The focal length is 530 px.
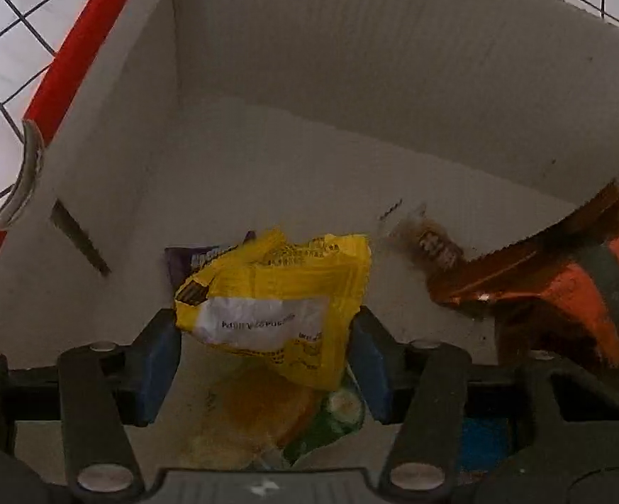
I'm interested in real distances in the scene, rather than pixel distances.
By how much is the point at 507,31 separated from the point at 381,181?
0.091 metres

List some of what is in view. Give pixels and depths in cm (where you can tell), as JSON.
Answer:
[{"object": "small brown packet", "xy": [431, 250], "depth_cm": 22.4}, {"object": "purple packet", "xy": [191, 260]}, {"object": "green-and-yellow packet", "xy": [325, 421], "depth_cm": 17.4}, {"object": "white cardboard box", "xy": [410, 41], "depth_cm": 18.3}, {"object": "crumpled yellow snack packet", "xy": [274, 296], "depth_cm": 14.3}]

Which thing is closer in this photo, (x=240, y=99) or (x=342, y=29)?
(x=342, y=29)

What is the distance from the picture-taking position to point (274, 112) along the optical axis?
23.8cm

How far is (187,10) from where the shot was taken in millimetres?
187

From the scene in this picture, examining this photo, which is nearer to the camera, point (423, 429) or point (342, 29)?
point (423, 429)

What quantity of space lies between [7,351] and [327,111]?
6.48 inches

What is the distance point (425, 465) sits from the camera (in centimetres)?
6.6

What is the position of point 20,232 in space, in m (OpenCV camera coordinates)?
(-0.071, -0.004, 0.118)

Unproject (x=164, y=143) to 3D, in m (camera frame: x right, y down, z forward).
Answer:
(-0.064, -0.048, 0.227)

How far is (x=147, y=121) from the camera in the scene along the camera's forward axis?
0.193m

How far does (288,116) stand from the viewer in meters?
0.238

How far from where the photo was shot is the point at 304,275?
14.2cm

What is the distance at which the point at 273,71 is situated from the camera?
214 millimetres

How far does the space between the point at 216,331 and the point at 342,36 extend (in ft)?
0.388

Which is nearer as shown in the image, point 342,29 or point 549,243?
point 549,243

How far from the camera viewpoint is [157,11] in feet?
0.536
